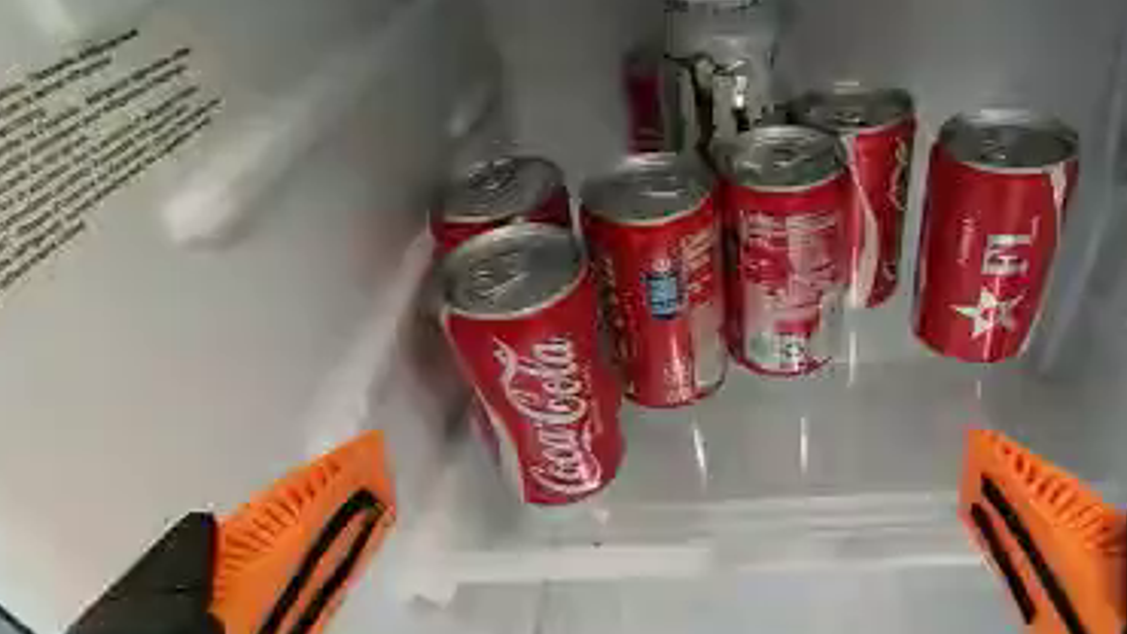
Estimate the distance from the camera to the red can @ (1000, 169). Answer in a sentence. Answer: The depth at the red can @ (1000, 169) is 0.282 m.
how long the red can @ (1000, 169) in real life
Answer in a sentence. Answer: From one end to the other, the red can @ (1000, 169) is roughly 0.111 m.
